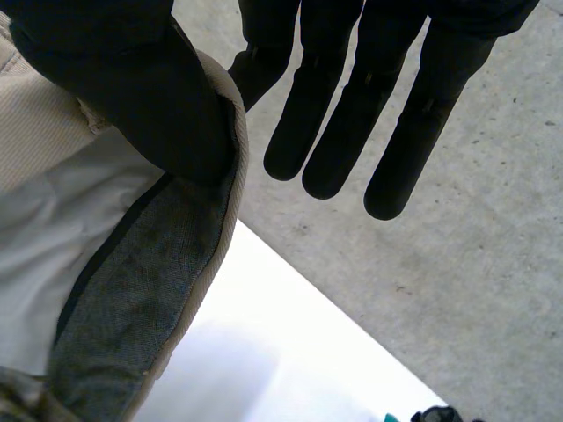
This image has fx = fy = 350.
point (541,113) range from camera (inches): 19.6
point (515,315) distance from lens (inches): 21.5
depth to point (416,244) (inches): 23.2
